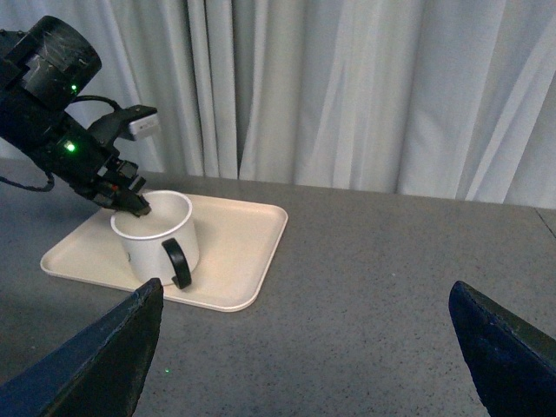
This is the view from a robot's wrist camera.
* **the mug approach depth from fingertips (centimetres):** 25.0
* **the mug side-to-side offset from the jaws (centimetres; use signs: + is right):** -14.4
